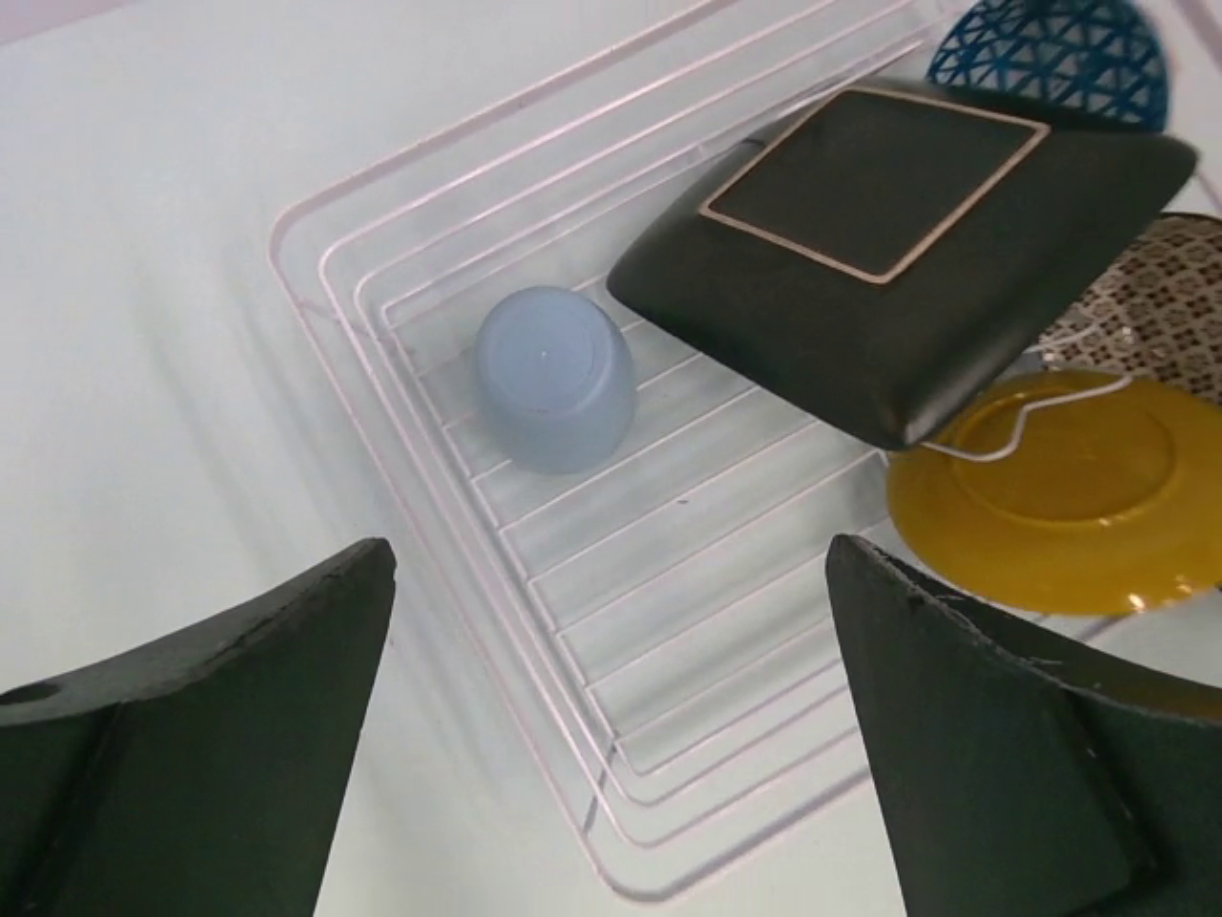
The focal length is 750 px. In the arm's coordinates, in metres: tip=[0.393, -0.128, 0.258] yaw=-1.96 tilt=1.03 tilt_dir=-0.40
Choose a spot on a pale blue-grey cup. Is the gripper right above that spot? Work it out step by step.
Pale blue-grey cup: pixel (554, 362)
Where the gripper would land: (607, 566)
Error right in the image ≈ -0.020 m
Error up in the image ≈ 0.076 m
Image right, in the arm's axes = (cos(yaw), sin(yaw)) = (cos(-1.96), sin(-1.96)) = (-0.379, -0.925)
Image up, in the arm's axes = (-sin(yaw), cos(yaw)) = (0.925, -0.379)
Move = error right * image right + error up * image up = -0.020 * (-0.379, -0.925) + 0.076 * (0.925, -0.379) = (0.078, -0.010) m
Goal = tip + move = (0.393, -0.128) + (0.078, -0.010) = (0.471, -0.138) m
Distance to move = sqrt(0.078^2 + (-0.010)^2) = 0.079 m
Lined up (within 0.02 m)? 0.079 >= 0.02, so no
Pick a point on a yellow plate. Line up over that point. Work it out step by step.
Yellow plate: pixel (1096, 520)
Where the gripper would land: (607, 566)
Error right in the image ≈ 0.201 m
Error up in the image ≈ 0.016 m
Image right, in the arm's axes = (cos(yaw), sin(yaw)) = (cos(-1.96), sin(-1.96)) = (-0.379, -0.925)
Image up, in the arm's axes = (-sin(yaw), cos(yaw)) = (0.925, -0.379)
Move = error right * image right + error up * image up = 0.201 * (-0.379, -0.925) + 0.016 * (0.925, -0.379) = (-0.061, -0.192) m
Goal = tip + move = (0.393, -0.128) + (-0.061, -0.192) = (0.332, -0.320) m
Distance to move = sqrt((-0.061)^2 + (-0.192)^2) = 0.201 m
Already lined up (within 0.02 m)? 0.201 >= 0.02, so no
